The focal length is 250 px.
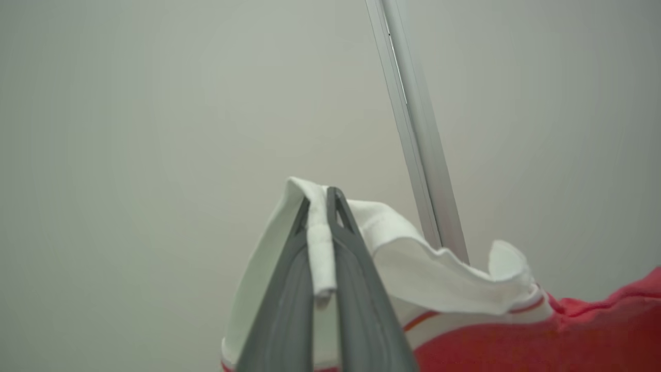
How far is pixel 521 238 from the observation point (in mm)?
426

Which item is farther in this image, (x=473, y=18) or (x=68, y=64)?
(x=473, y=18)

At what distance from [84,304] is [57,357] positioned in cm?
8.2

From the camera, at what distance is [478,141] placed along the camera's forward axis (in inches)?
17.11

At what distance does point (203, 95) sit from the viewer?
0.378m

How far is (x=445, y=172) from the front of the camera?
0.428m

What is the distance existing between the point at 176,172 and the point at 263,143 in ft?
0.428

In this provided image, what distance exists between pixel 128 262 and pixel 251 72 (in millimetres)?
326

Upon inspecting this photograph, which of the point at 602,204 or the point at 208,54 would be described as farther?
the point at 602,204

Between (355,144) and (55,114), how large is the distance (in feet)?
1.464

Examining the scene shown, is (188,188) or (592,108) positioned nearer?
(188,188)

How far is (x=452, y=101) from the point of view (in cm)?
42.9

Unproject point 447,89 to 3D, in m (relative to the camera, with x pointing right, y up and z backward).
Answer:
(0.202, 0.156, -0.427)

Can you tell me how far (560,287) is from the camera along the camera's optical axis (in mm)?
429

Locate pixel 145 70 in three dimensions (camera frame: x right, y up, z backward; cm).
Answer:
(-27.6, 16.7, -36.8)

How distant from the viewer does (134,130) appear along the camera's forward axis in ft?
1.177

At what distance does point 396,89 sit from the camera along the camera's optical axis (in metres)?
0.432

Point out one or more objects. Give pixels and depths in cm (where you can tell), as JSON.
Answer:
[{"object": "silver metal post", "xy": [418, 135], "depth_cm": 42.9}, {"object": "red cloth", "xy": [568, 335]}]
